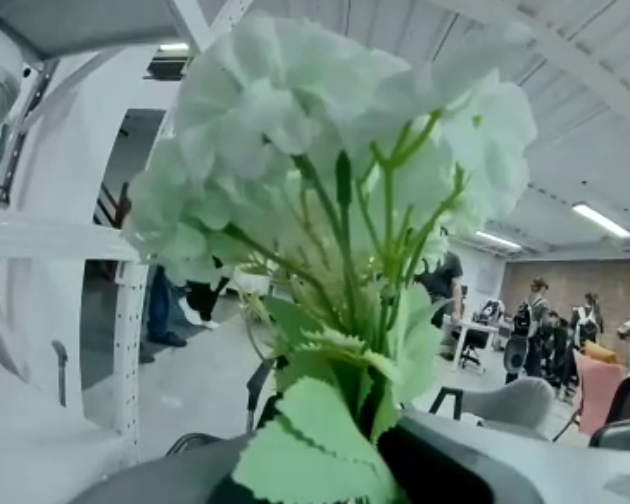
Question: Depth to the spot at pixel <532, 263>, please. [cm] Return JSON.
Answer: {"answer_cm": 440.2}

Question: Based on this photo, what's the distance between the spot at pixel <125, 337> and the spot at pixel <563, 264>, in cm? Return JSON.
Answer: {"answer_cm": 640.3}

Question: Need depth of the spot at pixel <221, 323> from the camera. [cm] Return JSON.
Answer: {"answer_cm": 269.8}

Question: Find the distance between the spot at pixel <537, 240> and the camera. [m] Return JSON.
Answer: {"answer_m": 4.043}

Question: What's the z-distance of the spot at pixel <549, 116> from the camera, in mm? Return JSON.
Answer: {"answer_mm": 1729}

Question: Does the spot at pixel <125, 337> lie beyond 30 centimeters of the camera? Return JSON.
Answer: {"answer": true}

